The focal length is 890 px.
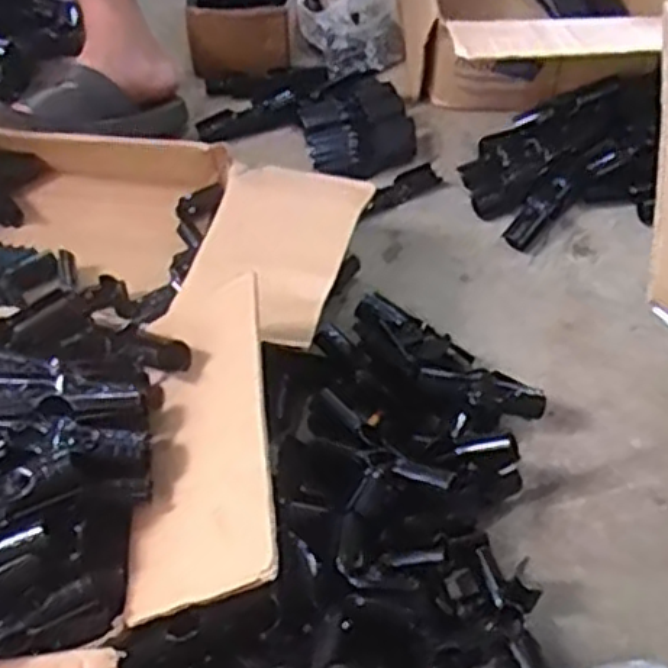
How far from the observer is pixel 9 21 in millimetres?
1223

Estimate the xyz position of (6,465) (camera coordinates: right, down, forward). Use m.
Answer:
(-0.234, 0.094, 0.635)

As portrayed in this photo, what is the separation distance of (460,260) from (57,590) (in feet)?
1.930

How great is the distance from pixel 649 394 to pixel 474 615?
1.002 feet

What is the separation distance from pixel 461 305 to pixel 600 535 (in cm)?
29.7

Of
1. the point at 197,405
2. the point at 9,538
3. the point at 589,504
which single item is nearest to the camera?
the point at 9,538

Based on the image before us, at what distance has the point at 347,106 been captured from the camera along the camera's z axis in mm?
1124

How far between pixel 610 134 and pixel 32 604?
80.4 centimetres

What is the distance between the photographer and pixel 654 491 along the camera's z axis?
844mm

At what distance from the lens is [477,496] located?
800 mm

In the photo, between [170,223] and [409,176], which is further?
[409,176]

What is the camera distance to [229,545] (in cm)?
61.6

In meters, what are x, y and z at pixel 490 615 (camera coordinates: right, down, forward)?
(0.133, 0.240, 0.751)

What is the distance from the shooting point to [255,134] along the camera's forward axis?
3.660 ft

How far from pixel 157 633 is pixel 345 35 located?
839mm

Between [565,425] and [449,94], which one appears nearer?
[565,425]

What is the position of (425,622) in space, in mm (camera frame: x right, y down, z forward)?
(76, 241, 736)

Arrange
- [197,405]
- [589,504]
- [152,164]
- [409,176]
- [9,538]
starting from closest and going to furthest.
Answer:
[9,538] → [197,405] → [589,504] → [152,164] → [409,176]

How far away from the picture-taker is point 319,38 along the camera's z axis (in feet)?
3.973

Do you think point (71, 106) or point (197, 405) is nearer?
point (197, 405)

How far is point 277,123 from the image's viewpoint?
1.124m

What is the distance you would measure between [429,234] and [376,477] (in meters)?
0.381

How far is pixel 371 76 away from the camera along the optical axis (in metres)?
1.161
